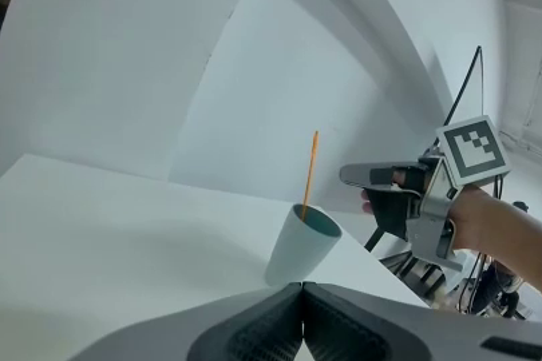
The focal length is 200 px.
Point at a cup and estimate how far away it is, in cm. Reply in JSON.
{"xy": [304, 244], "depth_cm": 25.0}
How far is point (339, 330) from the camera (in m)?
0.075
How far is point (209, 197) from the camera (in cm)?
42.9
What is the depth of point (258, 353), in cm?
6.5
